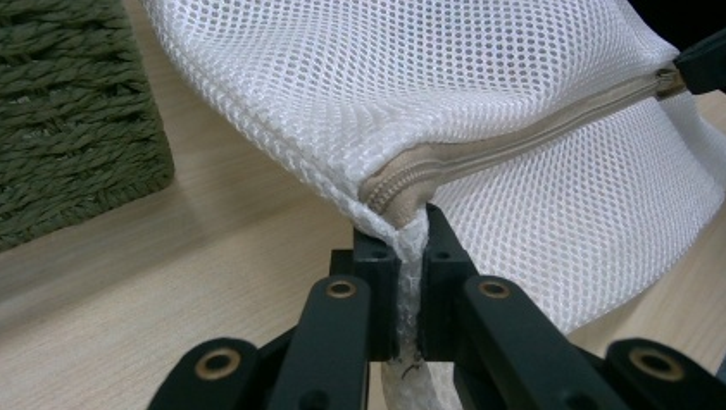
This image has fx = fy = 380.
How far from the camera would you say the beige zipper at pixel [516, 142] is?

17 cm.

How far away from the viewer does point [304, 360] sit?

5 cm.

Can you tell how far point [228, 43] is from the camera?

14 cm.

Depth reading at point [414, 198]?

10 cm.

